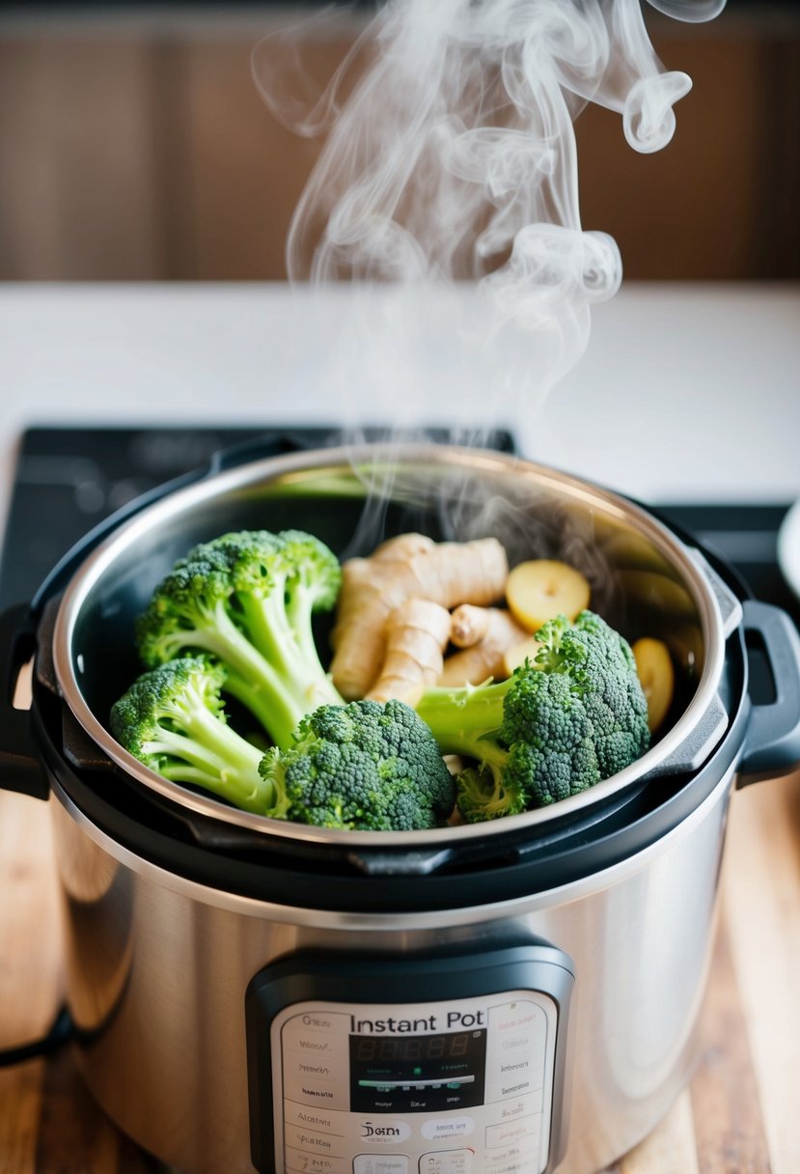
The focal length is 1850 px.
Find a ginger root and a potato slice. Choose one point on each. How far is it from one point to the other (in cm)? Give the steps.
Ginger root: at (399, 586), depth ≈ 68.1 cm
Potato slice: at (654, 678), depth ≈ 65.6 cm
Gap in the image plane ≈ 9.6 cm
Depth gap = 68.1 - 65.6 = 2.5 cm
Total distance = √(gap in the image plane² + depth gap²) = √(9.6² + 2.5²) = 9.9 cm
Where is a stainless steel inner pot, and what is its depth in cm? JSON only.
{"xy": [433, 507], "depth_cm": 71.3}
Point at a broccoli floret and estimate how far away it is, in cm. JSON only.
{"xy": [543, 722], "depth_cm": 57.3}
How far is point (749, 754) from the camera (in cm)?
59.5
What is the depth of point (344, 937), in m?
0.540
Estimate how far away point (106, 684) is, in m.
0.662
